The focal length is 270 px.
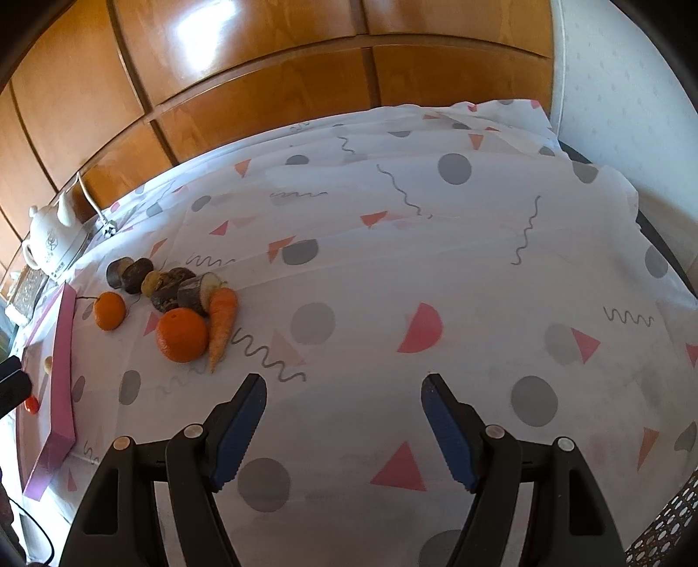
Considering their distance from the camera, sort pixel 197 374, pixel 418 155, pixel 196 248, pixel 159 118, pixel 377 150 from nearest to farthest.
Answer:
pixel 197 374 → pixel 418 155 → pixel 196 248 → pixel 377 150 → pixel 159 118

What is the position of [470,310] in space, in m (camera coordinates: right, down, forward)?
(0.079, 0.004, 0.152)

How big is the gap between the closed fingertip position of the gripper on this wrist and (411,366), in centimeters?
3.7

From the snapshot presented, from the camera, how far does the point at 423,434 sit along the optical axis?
4.56 inches

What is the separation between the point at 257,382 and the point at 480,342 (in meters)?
0.12

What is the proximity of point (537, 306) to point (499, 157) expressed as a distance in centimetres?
13.9

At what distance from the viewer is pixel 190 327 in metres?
0.15

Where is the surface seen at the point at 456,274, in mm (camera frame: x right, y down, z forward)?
(77, -21, 169)

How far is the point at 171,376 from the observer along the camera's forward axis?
0.16 meters

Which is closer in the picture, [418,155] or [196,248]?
[418,155]

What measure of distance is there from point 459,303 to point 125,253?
0.41 meters

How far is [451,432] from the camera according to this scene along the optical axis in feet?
0.25

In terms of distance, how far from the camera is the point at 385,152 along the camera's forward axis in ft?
0.89

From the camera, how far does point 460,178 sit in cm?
20.3

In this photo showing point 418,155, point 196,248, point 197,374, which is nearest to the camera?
point 197,374

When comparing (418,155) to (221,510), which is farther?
(418,155)

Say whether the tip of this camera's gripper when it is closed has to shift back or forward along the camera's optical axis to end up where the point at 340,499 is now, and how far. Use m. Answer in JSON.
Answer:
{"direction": "back", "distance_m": 0.027}

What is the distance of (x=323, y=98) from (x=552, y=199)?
0.36 m

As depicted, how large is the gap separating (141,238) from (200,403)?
294 mm

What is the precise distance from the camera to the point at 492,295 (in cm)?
15.5

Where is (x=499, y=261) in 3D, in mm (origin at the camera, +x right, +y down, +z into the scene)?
(113, -32, 169)

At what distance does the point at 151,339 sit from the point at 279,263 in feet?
0.43

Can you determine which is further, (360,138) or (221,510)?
(360,138)

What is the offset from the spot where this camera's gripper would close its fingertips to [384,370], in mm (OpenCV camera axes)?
(21, -1, 11)

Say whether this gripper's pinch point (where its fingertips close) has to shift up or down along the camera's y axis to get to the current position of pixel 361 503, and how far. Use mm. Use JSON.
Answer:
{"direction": "down", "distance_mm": 56}

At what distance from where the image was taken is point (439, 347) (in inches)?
5.59

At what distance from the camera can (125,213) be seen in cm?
38.9
